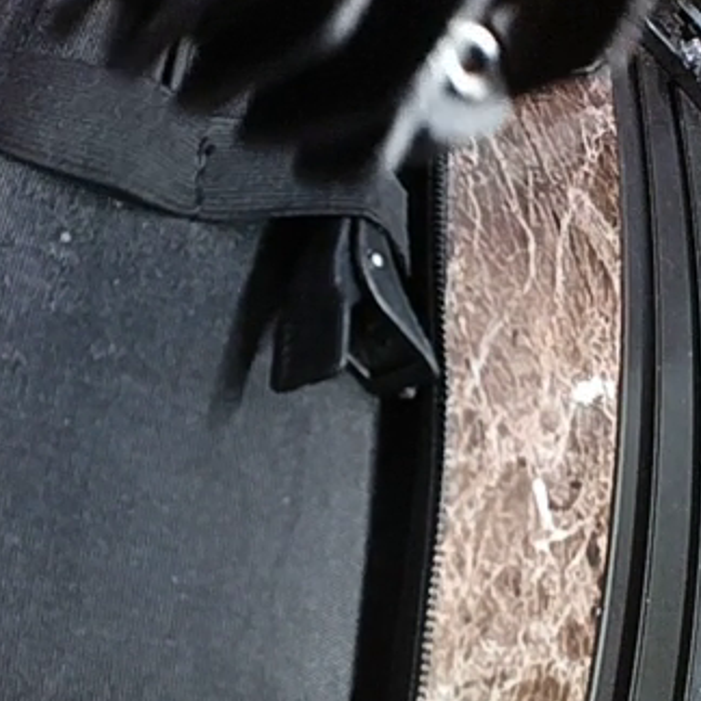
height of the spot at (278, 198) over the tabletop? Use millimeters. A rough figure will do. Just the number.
18
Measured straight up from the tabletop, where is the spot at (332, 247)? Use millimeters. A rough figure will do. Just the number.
22
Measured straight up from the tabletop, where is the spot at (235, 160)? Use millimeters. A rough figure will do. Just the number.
17
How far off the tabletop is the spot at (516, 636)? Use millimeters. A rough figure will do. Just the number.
0
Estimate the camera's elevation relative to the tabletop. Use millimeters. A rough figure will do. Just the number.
103
